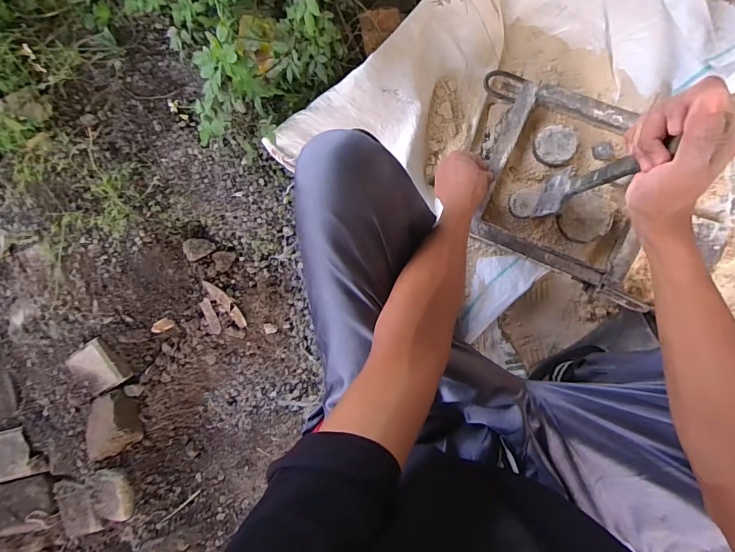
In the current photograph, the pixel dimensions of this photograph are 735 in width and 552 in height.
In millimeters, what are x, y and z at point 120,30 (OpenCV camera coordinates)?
(-465, -463, 731)

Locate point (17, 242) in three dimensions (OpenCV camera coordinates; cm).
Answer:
(-69.7, -6.9, 78.9)

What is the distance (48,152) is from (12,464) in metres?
0.623

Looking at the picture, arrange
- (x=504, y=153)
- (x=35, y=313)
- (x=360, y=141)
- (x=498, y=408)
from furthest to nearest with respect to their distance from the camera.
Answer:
(x=35, y=313) > (x=504, y=153) > (x=498, y=408) > (x=360, y=141)

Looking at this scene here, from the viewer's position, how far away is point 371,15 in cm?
65.1

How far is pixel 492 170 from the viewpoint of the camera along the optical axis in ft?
1.934

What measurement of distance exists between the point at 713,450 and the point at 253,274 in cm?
69.4

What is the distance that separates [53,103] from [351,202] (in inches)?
28.98

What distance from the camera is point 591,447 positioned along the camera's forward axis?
1.237 feet

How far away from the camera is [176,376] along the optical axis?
0.821 metres

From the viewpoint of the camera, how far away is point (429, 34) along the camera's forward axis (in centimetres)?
63.9

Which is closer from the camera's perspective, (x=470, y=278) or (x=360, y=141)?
(x=360, y=141)

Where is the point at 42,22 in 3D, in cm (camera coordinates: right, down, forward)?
(-59.0, -46.1, 70.6)

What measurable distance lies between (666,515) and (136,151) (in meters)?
0.933

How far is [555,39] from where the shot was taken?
67.4 cm

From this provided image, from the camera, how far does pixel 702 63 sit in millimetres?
609

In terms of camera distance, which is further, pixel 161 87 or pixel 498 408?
pixel 161 87

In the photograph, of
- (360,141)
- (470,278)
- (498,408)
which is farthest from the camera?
(470,278)

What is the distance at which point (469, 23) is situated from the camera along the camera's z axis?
2.123 ft

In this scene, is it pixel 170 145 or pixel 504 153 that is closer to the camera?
pixel 504 153

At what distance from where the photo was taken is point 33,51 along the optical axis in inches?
27.54

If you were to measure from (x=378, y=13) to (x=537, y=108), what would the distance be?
1.026 feet

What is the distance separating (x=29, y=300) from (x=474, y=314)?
2.870 feet
